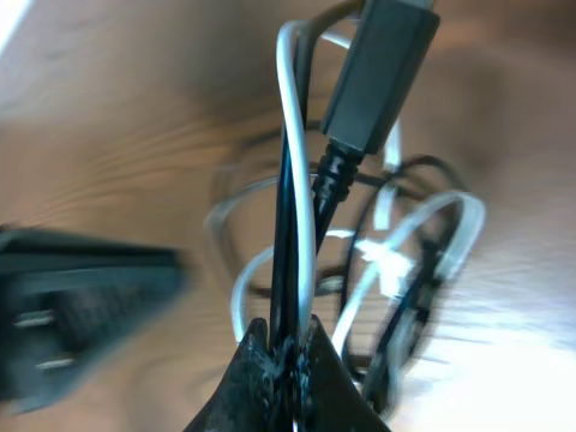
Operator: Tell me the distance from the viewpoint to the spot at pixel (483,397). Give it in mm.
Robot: Close to 231 mm.
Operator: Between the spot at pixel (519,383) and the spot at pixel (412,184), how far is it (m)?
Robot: About 0.126 m.
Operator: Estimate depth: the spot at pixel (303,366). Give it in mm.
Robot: The depth is 72 mm.
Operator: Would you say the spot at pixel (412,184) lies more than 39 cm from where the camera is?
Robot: No
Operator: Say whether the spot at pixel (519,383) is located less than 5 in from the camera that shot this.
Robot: No
